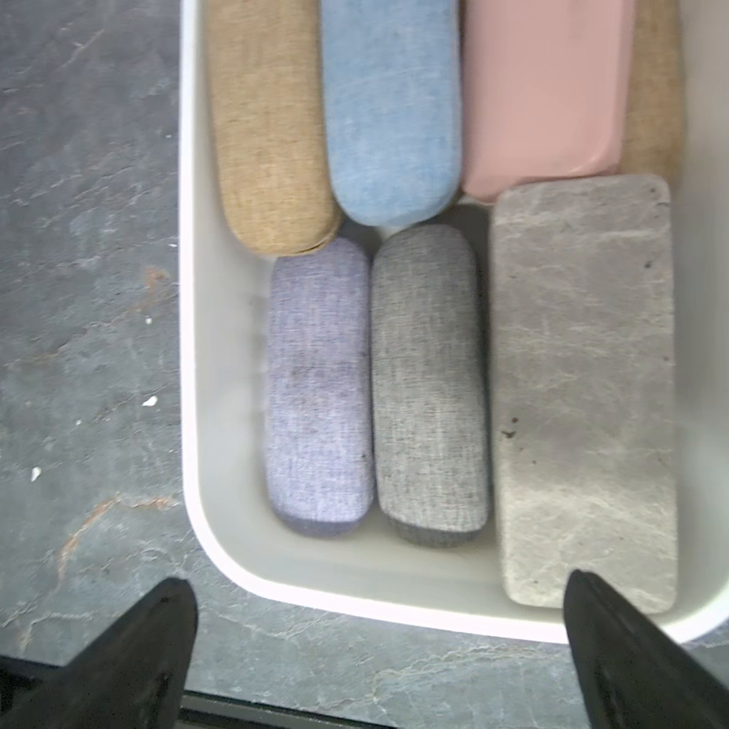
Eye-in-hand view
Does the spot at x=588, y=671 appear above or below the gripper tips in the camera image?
below

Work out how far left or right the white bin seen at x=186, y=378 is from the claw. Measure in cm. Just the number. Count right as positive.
-9.8

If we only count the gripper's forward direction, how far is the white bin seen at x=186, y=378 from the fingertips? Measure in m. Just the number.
0.115

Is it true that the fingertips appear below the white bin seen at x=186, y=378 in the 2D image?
yes

